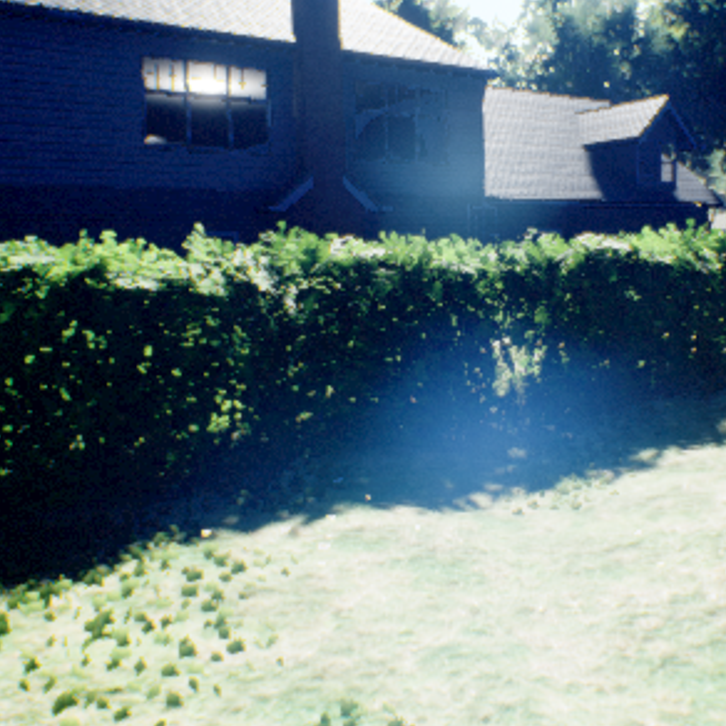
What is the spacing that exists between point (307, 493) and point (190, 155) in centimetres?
1224

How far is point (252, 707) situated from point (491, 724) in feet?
4.02

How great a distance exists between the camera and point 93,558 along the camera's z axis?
6453 mm

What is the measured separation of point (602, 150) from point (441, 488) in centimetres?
2095

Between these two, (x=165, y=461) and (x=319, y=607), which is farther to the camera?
(x=165, y=461)

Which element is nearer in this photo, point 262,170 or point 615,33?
point 262,170

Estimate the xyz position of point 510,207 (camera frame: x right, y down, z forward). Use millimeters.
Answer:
(4338, -4522, 22227)

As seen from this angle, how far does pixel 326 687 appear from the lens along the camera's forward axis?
14.7ft

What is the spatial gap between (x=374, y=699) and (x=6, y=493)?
557cm

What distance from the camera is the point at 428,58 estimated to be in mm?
20288

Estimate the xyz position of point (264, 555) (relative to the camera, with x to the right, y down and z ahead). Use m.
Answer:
(-0.68, 1.42, 6.36)

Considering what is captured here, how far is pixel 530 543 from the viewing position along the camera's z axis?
6615 millimetres

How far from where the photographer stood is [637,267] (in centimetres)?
1124

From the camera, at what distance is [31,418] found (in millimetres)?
7806

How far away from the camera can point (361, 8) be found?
2141 cm

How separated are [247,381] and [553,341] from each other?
181 inches

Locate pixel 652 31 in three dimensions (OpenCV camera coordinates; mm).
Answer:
(25935, -29736, 65683)

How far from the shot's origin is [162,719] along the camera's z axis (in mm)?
4272

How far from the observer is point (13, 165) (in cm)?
1644

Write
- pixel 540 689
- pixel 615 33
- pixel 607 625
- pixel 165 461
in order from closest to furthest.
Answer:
pixel 540 689, pixel 607 625, pixel 165 461, pixel 615 33

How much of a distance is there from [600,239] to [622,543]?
18.8 feet

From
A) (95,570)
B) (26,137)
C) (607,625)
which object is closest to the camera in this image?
(607,625)

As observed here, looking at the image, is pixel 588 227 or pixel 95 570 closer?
pixel 95 570
